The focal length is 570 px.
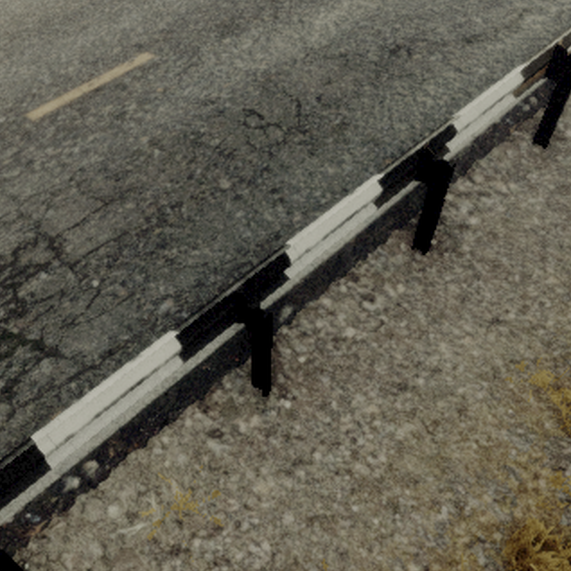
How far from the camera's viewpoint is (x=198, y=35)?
7535 mm

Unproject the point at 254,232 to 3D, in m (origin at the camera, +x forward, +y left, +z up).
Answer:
(5.14, 0.31, 0.44)

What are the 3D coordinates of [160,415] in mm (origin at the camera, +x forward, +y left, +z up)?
(3927, 897, -934)

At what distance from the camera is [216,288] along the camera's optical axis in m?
4.69

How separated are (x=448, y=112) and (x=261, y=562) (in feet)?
16.3

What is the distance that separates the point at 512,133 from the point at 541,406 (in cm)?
327

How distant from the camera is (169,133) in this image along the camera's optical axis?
6.07 m

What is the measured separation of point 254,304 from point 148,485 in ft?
4.62

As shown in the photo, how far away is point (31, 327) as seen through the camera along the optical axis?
14.0ft

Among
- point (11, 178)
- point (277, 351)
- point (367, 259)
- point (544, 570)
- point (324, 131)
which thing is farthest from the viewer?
point (324, 131)

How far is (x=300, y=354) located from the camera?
14.6 feet

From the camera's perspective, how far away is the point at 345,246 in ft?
16.8

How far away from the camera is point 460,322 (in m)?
4.75

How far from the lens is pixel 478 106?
17.2 feet

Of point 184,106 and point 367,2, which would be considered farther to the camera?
point 367,2

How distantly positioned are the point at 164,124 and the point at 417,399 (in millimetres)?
3871

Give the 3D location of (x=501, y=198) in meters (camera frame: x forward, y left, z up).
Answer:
(5.81, -1.93, 0.75)

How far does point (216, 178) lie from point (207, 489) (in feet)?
10.1

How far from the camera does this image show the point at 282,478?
374cm

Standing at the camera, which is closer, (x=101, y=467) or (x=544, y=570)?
(x=544, y=570)

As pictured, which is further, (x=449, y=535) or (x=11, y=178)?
(x=11, y=178)

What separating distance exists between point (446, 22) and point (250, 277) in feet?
18.1

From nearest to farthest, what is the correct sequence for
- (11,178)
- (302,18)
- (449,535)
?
(449,535)
(11,178)
(302,18)
